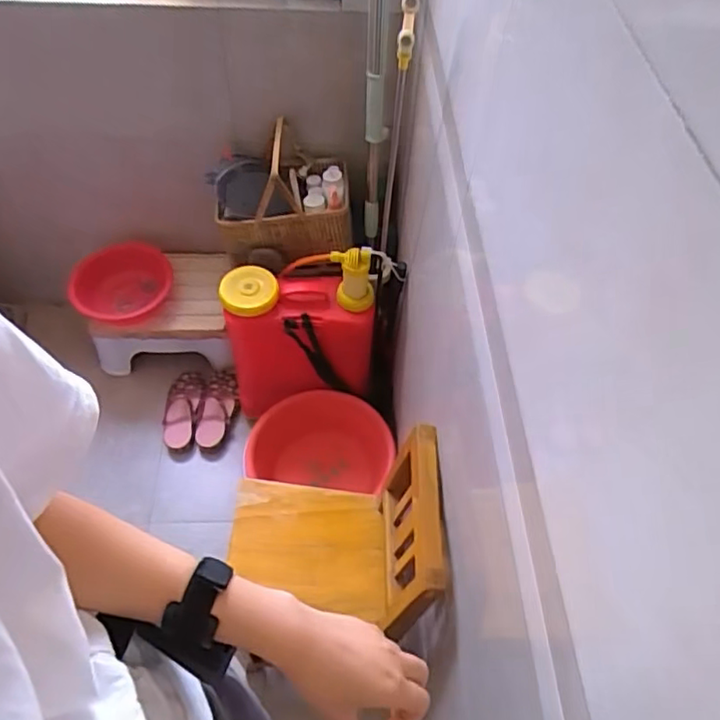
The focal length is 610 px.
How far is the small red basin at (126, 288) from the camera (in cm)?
157.2
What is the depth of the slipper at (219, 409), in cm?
161.3
